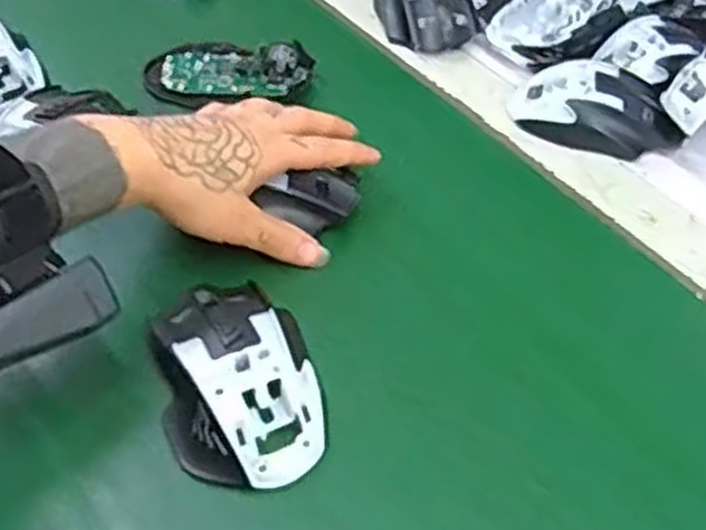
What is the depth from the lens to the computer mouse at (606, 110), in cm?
61.8
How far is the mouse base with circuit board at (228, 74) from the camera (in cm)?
62.4
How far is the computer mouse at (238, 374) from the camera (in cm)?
42.9
